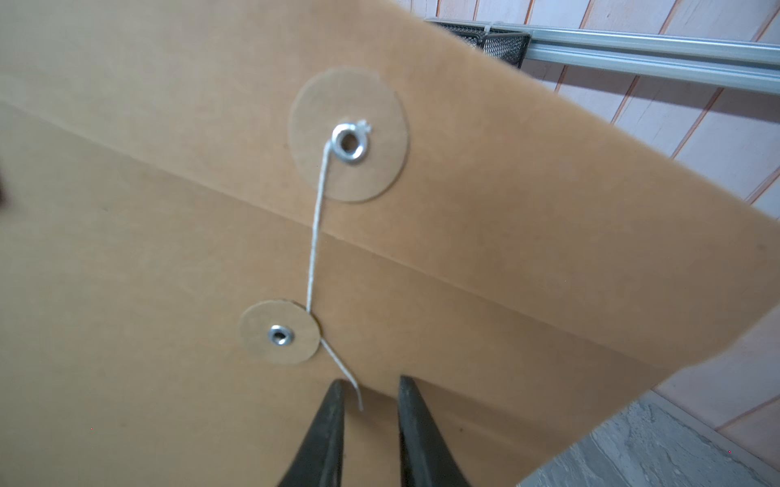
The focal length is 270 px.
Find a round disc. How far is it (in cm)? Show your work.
Position in the image: (269, 313)
Edge pixels: (239, 331), (319, 331)
Size in the image = 319 − 239 = 80 px
Physical size ≈ 2.6 cm
Depth = focal length × physical size ÷ size in the image = 270 × 2.6 ÷ 80 = 8.8 cm
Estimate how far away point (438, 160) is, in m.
0.065
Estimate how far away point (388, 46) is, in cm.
5.7
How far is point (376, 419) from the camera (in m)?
0.103
